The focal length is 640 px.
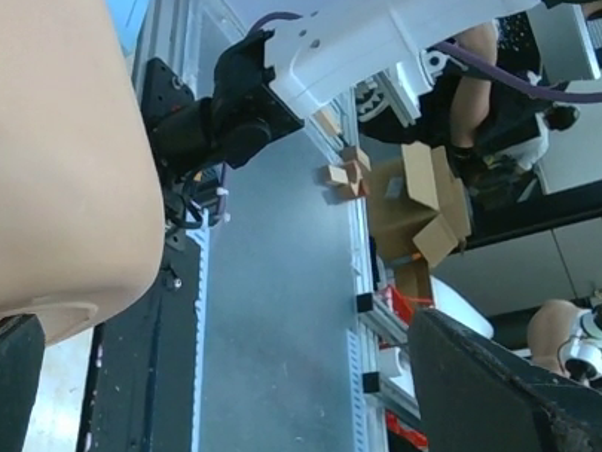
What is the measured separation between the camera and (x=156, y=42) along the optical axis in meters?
0.67

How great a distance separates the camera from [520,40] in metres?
1.29

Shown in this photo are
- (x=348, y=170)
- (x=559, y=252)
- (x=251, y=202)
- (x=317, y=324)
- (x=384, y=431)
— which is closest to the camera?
(x=251, y=202)

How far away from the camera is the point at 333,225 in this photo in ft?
3.23

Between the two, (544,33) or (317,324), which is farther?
(544,33)

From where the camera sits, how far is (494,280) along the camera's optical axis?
456.9cm

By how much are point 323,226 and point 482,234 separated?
3821 millimetres

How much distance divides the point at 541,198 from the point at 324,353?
4040 mm

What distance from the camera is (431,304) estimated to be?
3.52 metres

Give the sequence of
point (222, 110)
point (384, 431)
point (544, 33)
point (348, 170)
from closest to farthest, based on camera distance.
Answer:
point (222, 110) → point (384, 431) → point (348, 170) → point (544, 33)

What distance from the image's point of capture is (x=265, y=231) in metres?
0.77

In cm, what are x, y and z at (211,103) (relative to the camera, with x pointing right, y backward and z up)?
(-7.7, -54.3, 10.4)

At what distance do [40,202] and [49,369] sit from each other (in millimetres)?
323

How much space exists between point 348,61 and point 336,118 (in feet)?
2.24

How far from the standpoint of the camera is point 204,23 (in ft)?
2.55

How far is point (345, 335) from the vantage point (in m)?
0.90

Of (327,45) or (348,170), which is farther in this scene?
(348,170)

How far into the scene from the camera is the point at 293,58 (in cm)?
49.8

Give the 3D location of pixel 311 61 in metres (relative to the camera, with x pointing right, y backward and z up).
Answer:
(0.006, -0.494, 0.124)

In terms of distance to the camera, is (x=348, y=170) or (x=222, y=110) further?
(x=348, y=170)

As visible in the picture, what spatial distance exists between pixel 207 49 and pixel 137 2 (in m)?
0.28

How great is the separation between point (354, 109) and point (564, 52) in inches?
14.58

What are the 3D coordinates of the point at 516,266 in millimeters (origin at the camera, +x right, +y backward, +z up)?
(1428, -4514, -279)
